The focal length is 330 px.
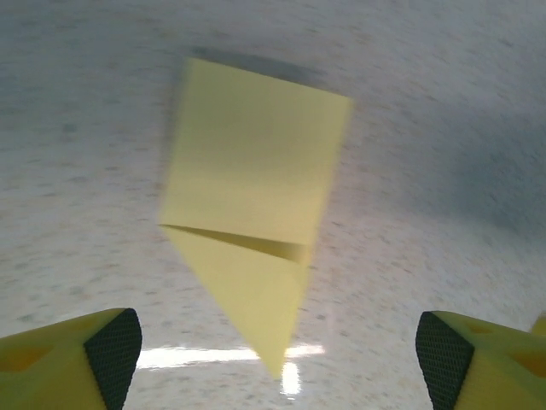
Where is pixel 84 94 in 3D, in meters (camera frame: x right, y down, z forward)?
(-0.103, -0.060, 0.180)

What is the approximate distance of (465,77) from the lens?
0.26m

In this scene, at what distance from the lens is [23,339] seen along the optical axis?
0.07 m

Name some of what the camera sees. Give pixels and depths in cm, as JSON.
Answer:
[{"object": "paper plane", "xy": [256, 188], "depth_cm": 20.7}]

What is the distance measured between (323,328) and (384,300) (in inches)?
2.08

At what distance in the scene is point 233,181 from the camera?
0.21 metres

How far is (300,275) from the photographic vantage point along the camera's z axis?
0.689 ft

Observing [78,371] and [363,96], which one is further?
[363,96]

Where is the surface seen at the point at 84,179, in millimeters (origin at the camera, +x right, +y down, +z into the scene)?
(-104, -14, 183)

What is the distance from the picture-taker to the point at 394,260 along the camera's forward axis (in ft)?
0.82

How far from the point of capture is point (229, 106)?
20.3cm

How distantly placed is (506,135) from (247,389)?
0.29 meters

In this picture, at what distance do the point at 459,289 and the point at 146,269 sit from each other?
0.24 meters

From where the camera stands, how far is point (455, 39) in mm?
258

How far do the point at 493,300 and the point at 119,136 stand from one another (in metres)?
0.32

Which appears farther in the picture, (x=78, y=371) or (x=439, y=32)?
(x=439, y=32)

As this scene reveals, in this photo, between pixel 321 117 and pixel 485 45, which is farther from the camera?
pixel 485 45

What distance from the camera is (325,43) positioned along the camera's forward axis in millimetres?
223
